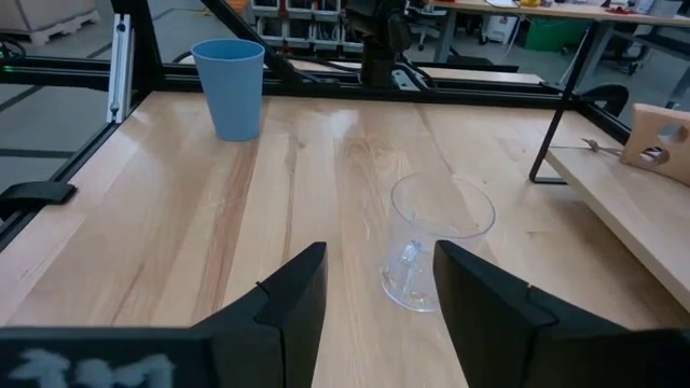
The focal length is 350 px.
> hmm, the wooden board near x=636, y=198... left of my hand or right?
right
> Estimate the vertical offset, in the tool frame, from the end-effector axis to the blue cup. I need it in centimetres.
up by 0.8 cm
> What's the sideways correction so the jaws line up with the blue cup in centimetres?
left by 13.7 cm
> In the direction the gripper is pointing, how far off is the wooden board near x=636, y=198 in centimetres?
21.5 cm
